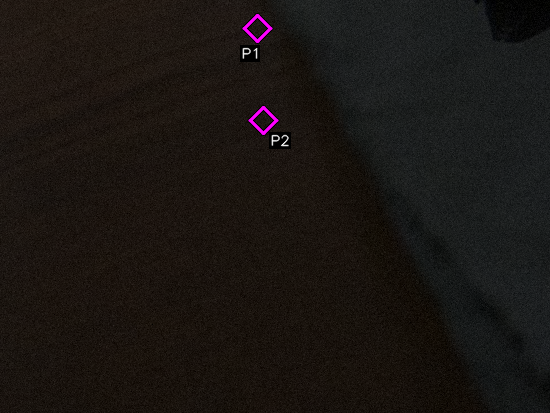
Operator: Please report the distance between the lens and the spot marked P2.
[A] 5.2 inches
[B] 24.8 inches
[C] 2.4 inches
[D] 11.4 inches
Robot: [D]
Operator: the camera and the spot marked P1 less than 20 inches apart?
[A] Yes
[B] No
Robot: [A]
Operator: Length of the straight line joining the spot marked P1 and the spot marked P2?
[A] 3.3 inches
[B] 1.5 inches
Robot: [B]
